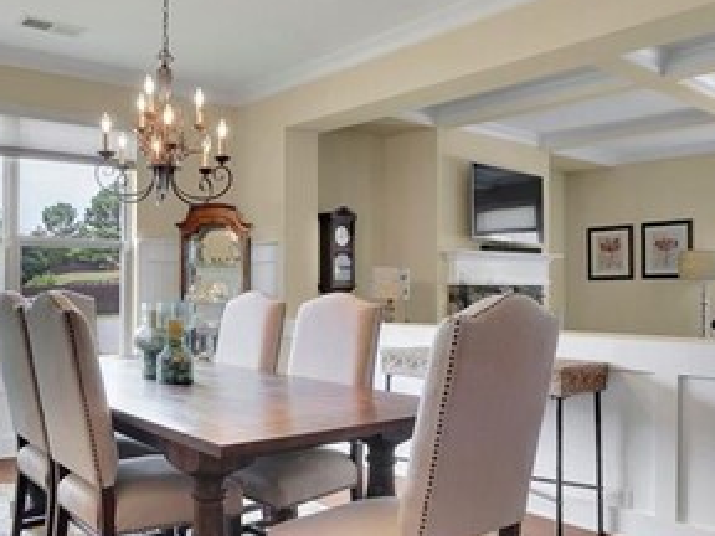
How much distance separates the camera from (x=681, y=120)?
6.54 metres

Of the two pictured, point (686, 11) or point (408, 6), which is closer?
point (686, 11)

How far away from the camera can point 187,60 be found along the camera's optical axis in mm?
4757

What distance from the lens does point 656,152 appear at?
7996 mm

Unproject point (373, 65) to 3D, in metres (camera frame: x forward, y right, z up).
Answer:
(4.53, 0.06, 1.23)

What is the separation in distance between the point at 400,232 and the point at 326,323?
318 cm

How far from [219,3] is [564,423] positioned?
279cm

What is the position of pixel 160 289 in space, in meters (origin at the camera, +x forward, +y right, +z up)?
(5.09, -1.45, -0.15)

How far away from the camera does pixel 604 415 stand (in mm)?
3615

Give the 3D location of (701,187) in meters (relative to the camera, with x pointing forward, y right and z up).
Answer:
(7.90, 3.33, 0.79)

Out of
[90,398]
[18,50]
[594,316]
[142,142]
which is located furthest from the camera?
[594,316]

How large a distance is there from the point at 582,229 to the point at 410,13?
5.29m

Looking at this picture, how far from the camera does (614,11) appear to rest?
347cm

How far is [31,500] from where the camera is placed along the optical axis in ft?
10.1

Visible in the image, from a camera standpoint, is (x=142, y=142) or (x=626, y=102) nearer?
(x=142, y=142)

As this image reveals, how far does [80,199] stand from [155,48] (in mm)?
1179

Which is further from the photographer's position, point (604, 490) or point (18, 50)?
point (18, 50)

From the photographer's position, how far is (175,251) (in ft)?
17.0

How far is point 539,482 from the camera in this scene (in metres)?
3.79

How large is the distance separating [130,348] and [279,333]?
2.08m

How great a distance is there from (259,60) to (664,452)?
328 cm

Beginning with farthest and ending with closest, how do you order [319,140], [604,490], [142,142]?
1. [319,140]
2. [604,490]
3. [142,142]

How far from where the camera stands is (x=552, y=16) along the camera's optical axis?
367 cm
